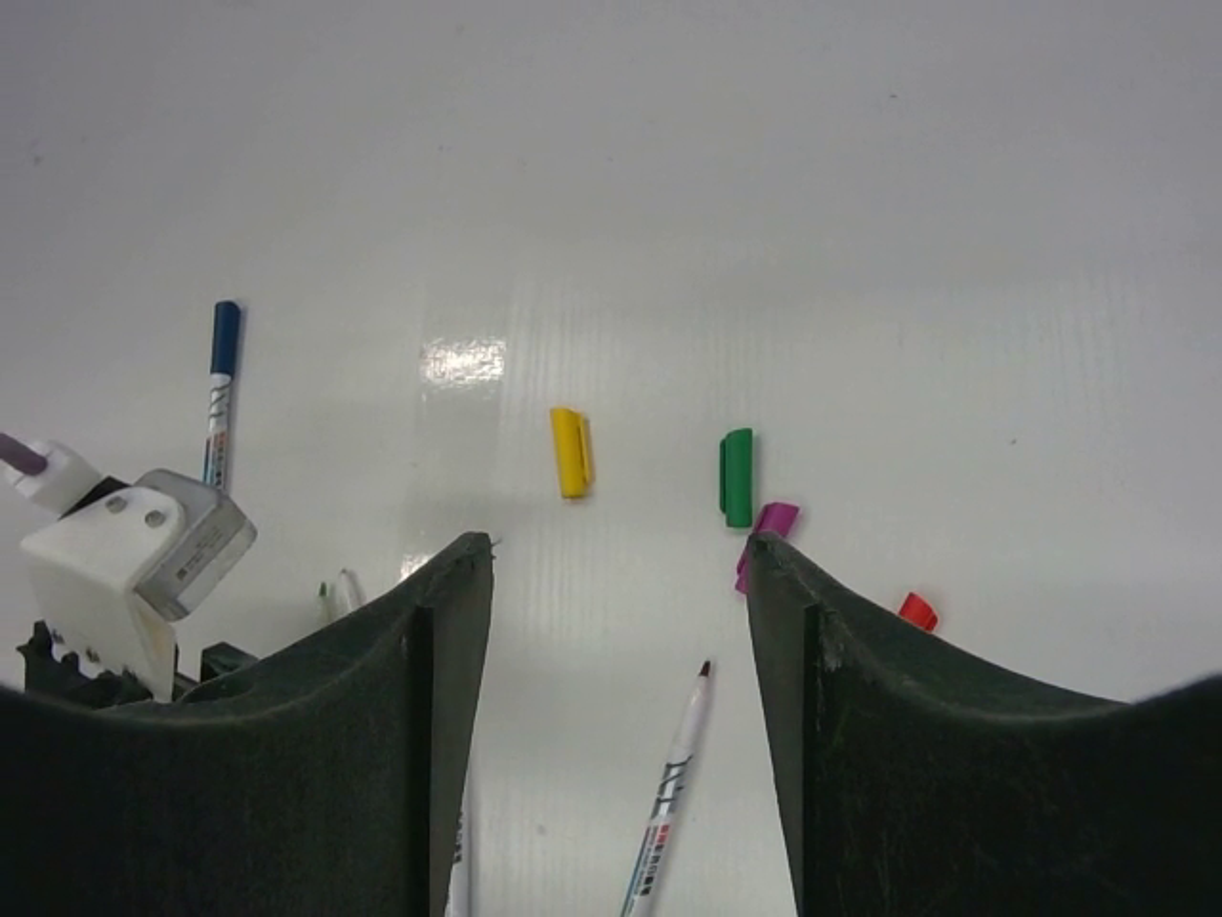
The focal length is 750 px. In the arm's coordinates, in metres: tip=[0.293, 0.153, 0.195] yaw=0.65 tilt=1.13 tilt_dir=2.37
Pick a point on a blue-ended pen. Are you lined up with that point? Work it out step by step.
Blue-ended pen: pixel (226, 319)
Where the gripper would land if it went straight down: (749, 590)
Offset right in the image: about -0.279 m
Offset up in the image: about 0.153 m
Image right, in the arm's axes = (cos(yaw), sin(yaw)) = (cos(0.65), sin(0.65)) = (0.796, 0.605)
Image up, in the arm's axes = (-sin(yaw), cos(yaw)) = (-0.605, 0.796)
Move = offset right * image right + offset up * image up = -0.279 * (0.796, 0.605) + 0.153 * (-0.605, 0.796) = (-0.315, -0.047) m
Target = tip + move = (0.293, 0.153) + (-0.315, -0.047) = (-0.022, 0.106) m
Distance to move = sqrt((-0.315)^2 + (-0.047)^2) = 0.318 m
Lined up (within 0.02 m)? 0.318 >= 0.02, so no
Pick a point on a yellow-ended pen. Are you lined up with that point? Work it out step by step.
Yellow-ended pen: pixel (569, 428)
Where the gripper would land if it went straight down: (749, 590)
Offset right in the image: about -0.077 m
Offset up in the image: about 0.074 m
Image right, in the arm's axes = (cos(yaw), sin(yaw)) = (cos(0.65), sin(0.65)) = (0.796, 0.605)
Image up, in the arm's axes = (-sin(yaw), cos(yaw)) = (-0.605, 0.796)
Move = offset right * image right + offset up * image up = -0.077 * (0.796, 0.605) + 0.074 * (-0.605, 0.796) = (-0.106, 0.012) m
Target = tip + move = (0.293, 0.153) + (-0.106, 0.012) = (0.187, 0.165) m
Distance to move = sqrt((-0.106)^2 + 0.012^2) = 0.107 m
Lined up (within 0.02 m)? 0.107 >= 0.02, so no
